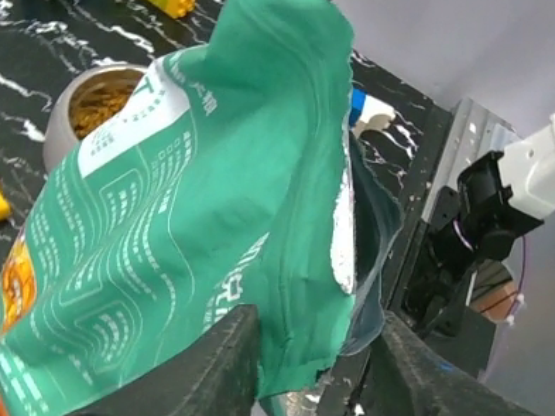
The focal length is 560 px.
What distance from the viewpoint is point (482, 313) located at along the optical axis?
2.020 ft

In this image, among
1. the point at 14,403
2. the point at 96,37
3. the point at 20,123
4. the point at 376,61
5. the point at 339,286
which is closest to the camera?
the point at 339,286

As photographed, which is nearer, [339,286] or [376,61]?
[339,286]

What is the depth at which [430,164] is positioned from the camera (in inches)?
28.50

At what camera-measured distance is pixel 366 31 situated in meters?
0.794

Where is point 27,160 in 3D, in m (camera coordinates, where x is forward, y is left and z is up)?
(0.535, 0.231, 0.043)

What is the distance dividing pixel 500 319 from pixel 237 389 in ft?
1.904

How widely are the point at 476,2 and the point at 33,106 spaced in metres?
0.542

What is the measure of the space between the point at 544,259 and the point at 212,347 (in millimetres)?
693

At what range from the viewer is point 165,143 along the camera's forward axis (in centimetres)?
23.6

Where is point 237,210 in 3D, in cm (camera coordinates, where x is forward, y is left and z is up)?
(18.2, 1.3, -0.1)

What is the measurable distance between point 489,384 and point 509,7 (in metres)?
0.469

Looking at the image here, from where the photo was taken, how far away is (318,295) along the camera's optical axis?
139mm

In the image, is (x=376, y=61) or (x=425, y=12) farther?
(x=376, y=61)

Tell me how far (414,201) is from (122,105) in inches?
13.89

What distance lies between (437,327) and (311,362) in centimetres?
47.4

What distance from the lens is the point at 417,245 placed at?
635mm

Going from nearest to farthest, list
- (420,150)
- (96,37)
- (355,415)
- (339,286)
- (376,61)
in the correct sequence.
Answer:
(339,286) < (355,415) < (96,37) < (420,150) < (376,61)

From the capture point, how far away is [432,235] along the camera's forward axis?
0.628 meters

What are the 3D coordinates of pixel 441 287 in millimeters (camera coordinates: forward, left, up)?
(606, -185, -90)

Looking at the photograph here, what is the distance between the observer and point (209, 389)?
0.088 meters

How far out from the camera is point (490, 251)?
54.8 centimetres

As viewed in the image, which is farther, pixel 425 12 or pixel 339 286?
pixel 425 12
